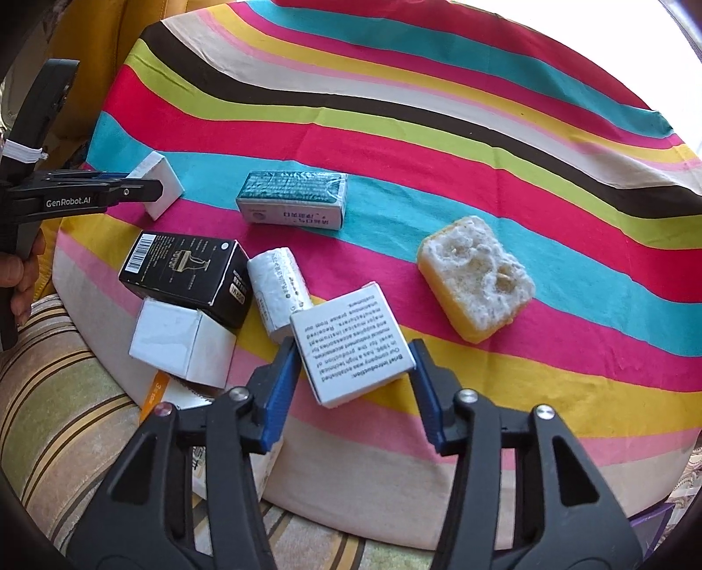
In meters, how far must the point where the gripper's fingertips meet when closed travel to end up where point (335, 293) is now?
0.039

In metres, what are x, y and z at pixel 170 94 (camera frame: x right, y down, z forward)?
(-0.251, -0.242, 0.241)

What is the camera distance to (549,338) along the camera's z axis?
13.8 centimetres

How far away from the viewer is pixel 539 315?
0.146 m

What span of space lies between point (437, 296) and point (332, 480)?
116 millimetres

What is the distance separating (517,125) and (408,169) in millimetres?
212

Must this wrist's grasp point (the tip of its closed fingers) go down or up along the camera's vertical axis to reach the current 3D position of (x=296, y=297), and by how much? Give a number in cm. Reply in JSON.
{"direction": "up", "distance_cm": 2.5}

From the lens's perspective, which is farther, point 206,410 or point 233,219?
point 233,219

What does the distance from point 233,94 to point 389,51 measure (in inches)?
10.22

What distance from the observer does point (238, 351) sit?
0.460 ft

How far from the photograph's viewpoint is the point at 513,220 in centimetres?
18.4

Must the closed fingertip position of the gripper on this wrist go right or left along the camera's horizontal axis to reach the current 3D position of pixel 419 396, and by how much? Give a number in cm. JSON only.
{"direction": "right", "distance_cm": 2.3}

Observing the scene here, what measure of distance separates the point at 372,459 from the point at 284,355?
7.3cm

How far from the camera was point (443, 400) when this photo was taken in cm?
7.6

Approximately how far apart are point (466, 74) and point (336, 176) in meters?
0.347

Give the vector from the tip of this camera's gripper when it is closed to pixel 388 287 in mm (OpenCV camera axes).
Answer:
(18, -28, 29)

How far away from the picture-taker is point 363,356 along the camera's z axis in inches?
3.95

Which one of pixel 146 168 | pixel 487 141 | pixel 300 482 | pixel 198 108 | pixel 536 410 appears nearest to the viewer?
pixel 536 410

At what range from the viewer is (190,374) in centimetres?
9.7

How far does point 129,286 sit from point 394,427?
0.573 feet

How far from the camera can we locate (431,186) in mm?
200

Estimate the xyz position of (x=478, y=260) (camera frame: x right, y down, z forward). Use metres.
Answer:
(0.065, -0.007, 0.131)

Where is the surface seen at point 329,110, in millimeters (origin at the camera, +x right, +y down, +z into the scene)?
(-29, -184, 264)

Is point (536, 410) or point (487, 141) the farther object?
point (487, 141)

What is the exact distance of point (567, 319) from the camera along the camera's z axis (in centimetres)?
14.4

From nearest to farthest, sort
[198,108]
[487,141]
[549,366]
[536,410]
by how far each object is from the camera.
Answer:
[536,410] → [549,366] → [487,141] → [198,108]
